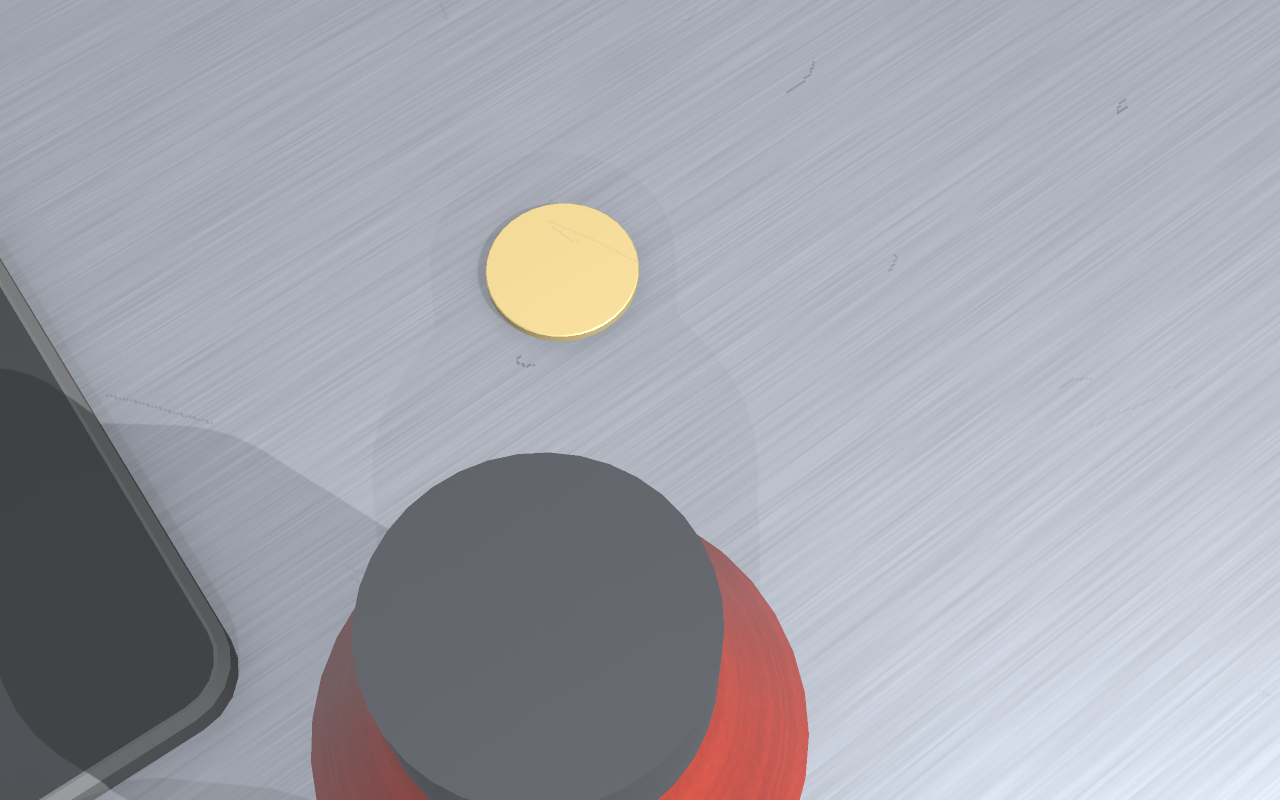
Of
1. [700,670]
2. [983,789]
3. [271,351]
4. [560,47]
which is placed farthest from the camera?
[560,47]

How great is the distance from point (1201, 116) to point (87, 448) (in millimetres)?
193

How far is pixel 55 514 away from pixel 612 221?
0.099 meters

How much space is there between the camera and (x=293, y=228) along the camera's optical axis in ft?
0.907

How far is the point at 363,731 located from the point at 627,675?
32mm

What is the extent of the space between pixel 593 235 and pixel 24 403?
0.307 ft

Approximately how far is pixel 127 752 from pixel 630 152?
127mm

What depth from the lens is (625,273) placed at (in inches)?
10.62

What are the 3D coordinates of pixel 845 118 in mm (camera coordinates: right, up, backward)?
(36, 49, -285)

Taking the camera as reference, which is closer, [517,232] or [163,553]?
[163,553]

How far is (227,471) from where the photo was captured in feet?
0.845

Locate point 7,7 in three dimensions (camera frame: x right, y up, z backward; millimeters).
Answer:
(-114, 71, -297)

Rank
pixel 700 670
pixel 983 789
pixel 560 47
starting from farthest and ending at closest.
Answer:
pixel 560 47, pixel 983 789, pixel 700 670

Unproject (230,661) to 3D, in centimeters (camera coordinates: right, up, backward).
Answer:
(-5.9, -3.8, -23.8)

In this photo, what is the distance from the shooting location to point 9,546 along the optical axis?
244mm

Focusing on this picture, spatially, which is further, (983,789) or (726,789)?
(983,789)

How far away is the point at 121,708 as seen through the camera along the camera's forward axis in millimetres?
233

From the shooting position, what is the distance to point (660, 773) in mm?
131

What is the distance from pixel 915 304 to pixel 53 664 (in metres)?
0.144

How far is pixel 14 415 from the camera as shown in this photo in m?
0.253

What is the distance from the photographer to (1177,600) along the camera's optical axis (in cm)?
24.7

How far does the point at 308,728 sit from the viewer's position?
9.45 inches

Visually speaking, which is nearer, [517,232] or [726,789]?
[726,789]
